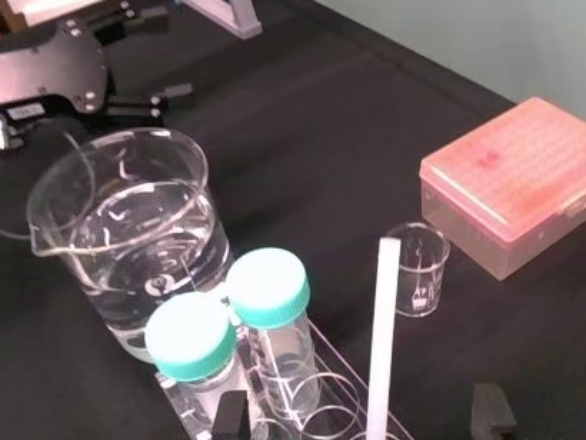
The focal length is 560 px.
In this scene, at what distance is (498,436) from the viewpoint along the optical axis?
154mm

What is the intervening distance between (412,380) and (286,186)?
0.194 meters

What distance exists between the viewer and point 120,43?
0.678 meters

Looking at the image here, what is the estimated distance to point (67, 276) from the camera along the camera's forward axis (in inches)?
16.59

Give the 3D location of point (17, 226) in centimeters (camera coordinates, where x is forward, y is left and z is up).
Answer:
(47.0, 22.3, -0.5)

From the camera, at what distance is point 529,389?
0.312m

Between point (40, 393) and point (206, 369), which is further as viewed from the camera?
point (40, 393)

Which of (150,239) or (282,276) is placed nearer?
(282,276)

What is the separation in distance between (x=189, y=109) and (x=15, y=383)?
0.972 ft

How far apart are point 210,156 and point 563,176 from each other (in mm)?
290

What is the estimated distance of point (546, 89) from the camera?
802 millimetres

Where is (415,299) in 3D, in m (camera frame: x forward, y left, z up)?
(0.340, -0.074, -0.048)

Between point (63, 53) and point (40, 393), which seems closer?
point (40, 393)

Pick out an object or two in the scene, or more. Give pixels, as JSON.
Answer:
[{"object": "stirring rod", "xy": [379, 329]}]

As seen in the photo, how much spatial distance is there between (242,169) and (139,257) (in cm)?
21.5

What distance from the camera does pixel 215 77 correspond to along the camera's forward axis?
59.3 cm

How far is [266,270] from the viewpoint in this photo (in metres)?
0.240

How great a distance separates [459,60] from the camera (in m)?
0.925
